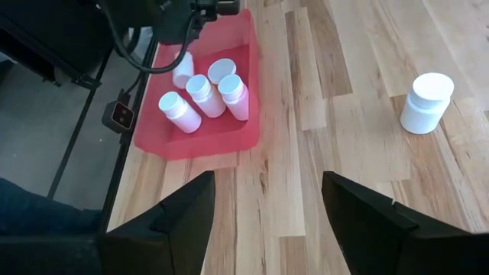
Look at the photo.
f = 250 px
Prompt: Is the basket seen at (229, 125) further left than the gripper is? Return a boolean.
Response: true

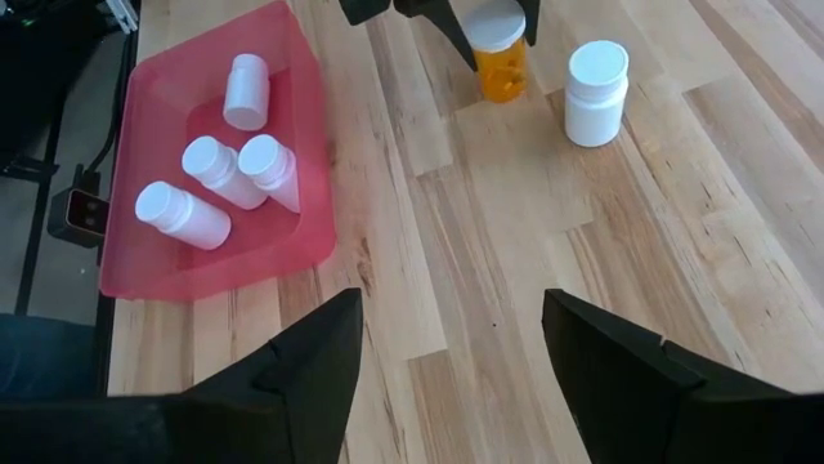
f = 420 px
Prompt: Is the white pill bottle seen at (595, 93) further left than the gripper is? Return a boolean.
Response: false

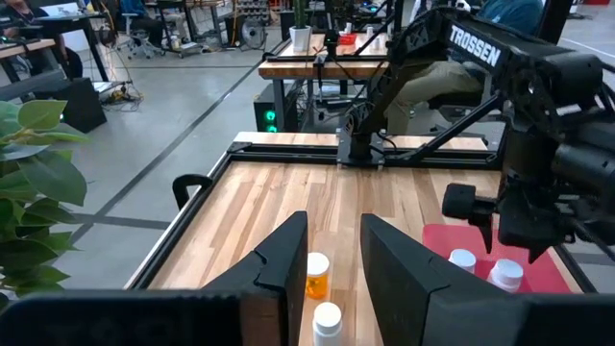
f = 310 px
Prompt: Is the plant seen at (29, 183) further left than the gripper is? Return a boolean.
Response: true

